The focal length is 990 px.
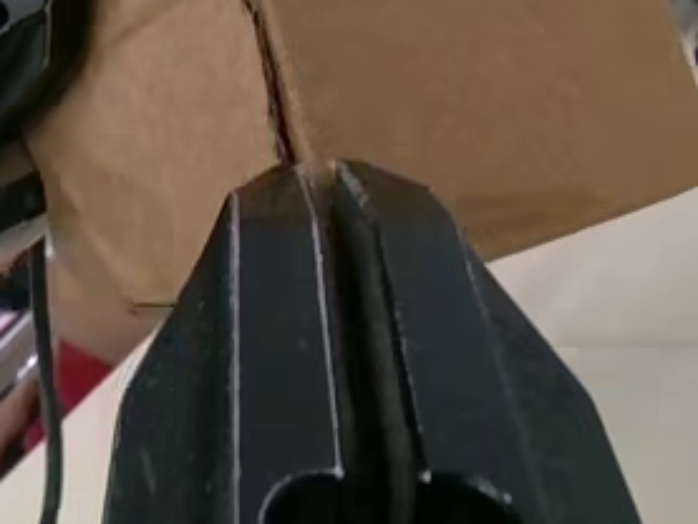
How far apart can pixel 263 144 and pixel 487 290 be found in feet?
0.146

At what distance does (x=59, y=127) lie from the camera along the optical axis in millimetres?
157

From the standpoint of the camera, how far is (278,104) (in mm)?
106

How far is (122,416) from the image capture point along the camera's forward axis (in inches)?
2.63

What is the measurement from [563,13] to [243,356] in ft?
0.260

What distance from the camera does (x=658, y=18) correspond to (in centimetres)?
13.9

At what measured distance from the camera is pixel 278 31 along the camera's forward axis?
103 millimetres

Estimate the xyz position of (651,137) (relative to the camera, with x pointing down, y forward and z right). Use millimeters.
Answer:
(-17, 137, 41)

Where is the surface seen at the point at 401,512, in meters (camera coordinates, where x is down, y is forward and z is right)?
(0.015, 0.063, 0.003)

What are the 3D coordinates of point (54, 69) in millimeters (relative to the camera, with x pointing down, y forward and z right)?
(-29, 142, -44)

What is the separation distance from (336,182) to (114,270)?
73 millimetres

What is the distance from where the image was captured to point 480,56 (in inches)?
4.64

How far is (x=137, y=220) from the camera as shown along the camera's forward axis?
5.71 inches

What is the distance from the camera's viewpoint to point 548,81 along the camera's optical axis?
125mm

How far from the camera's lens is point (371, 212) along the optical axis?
81 mm
